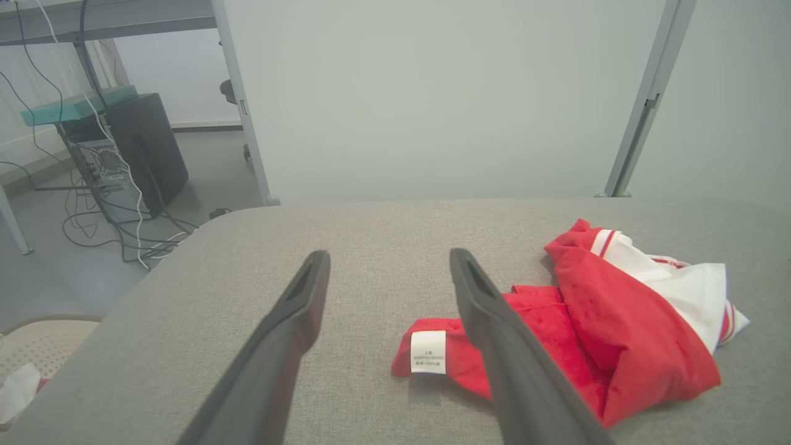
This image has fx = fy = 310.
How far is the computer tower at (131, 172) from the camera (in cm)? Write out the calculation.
True span ≈ 45.1 cm
Edges: (108, 108), (148, 217)
Apparent span = sqrt((148 - 108)^2 + (217 - 108)^2) = 116 px
Depth = focal length * true span / apparent span = 310 * 45.1 / 116 = 120.5 cm
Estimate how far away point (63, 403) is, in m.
0.257
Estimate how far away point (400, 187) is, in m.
0.874
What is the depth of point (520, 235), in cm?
43.0
